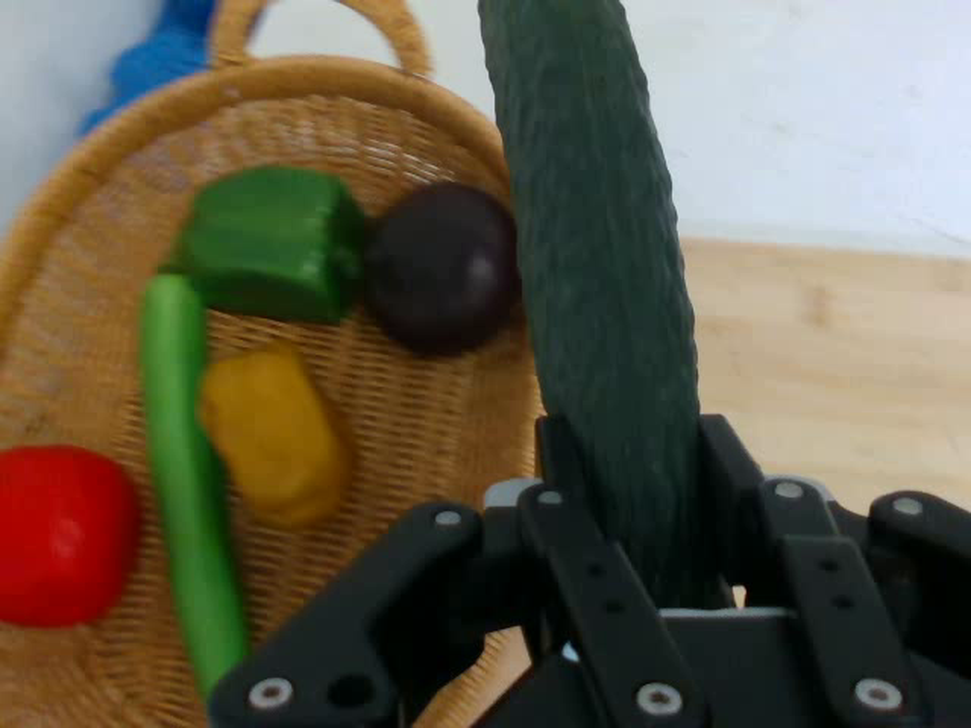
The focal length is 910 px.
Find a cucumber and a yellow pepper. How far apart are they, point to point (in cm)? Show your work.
Cucumber: at (601, 266), depth ~ 18.5 cm
Yellow pepper: at (281, 440), depth ~ 39.7 cm
Difference in the image plane ~ 12.4 cm
Depth difference = 39.7 - 18.5 = 21.2 cm
Distance = sqrt(difference in the image plane**2 + depth difference**2) = sqrt(12.4**2 + 21.2**2) = 24.6 cm
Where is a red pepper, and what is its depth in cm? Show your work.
Pixel: (69, 504)
Opposite edges: (69, 446), (69, 624)
Span in pixels = 624 - 446 = 178 px
Physical span ~ 7.4 cm
Distance from the camera = focal length * physical span / span in pixels = 910 * 7.4 / 178 = 37.8 cm
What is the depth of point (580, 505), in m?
0.142
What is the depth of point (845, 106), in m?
0.512
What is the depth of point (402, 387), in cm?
45.6
